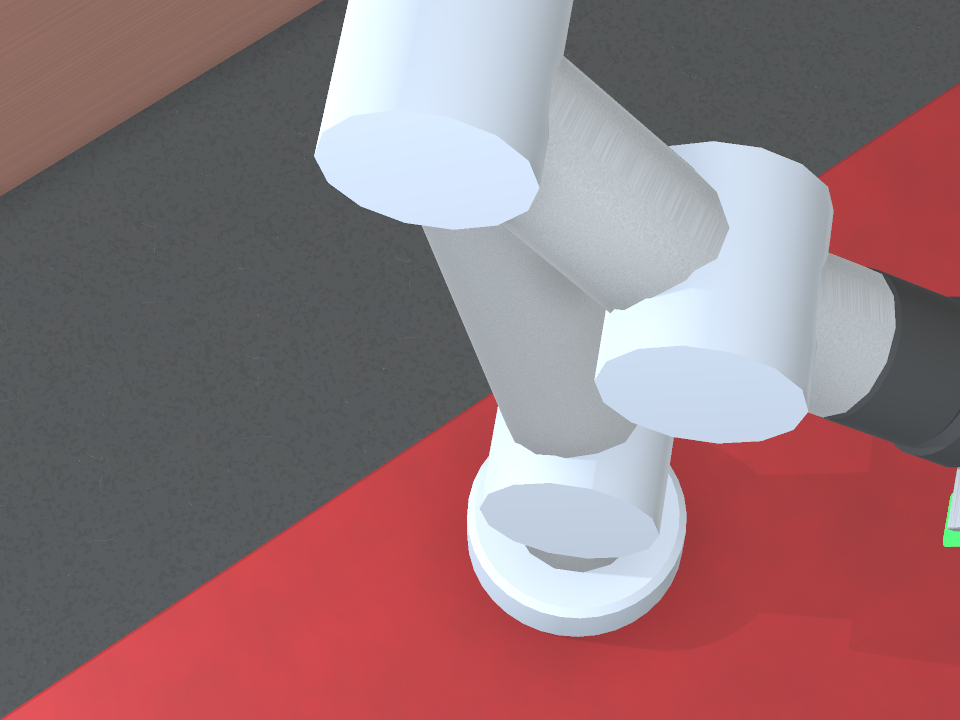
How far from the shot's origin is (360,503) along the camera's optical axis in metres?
1.52

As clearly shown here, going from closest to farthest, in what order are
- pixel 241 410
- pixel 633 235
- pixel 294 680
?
1. pixel 633 235
2. pixel 294 680
3. pixel 241 410

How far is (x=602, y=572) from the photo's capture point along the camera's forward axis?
1.47 metres

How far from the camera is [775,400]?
114.7 centimetres

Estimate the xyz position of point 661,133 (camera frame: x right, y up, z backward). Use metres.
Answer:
(0.175, 0.218, -2.709)

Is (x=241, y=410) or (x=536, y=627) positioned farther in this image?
(x=241, y=410)

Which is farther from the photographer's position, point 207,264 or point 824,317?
point 207,264

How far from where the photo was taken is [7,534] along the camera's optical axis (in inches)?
99.34

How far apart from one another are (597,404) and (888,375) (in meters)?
0.17

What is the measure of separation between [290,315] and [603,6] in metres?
0.46

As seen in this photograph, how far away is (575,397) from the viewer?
128.8cm

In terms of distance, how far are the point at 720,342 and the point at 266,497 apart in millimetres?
1457

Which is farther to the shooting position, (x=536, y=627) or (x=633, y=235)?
(x=536, y=627)

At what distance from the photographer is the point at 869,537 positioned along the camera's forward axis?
151.1 cm

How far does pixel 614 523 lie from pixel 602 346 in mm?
222

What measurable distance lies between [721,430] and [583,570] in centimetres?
29.7

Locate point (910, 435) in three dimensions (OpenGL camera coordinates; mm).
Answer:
(186, -33, -1213)

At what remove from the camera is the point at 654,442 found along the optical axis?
4.468ft

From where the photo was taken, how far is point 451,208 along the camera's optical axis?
43.70 inches

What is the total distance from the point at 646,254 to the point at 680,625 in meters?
0.41

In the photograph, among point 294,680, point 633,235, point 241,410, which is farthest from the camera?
point 241,410

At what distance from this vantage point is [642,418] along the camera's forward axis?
46.56 inches

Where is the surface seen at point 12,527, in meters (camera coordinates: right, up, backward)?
(-0.420, -0.151, -2.526)
